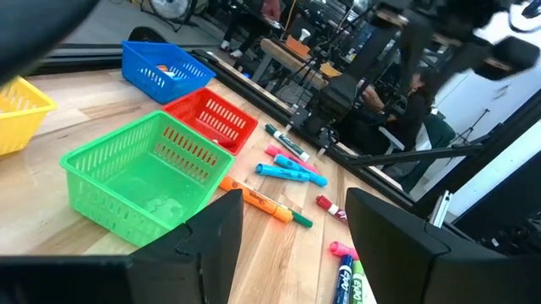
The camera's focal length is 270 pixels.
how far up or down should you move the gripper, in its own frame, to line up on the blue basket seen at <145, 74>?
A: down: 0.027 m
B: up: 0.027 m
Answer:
B
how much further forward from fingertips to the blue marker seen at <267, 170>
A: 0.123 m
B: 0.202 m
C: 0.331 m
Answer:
C
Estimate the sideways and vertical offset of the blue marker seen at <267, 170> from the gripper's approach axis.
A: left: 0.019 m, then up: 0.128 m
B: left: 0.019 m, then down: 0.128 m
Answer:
B
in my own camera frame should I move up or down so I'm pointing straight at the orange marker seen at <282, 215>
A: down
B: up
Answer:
A
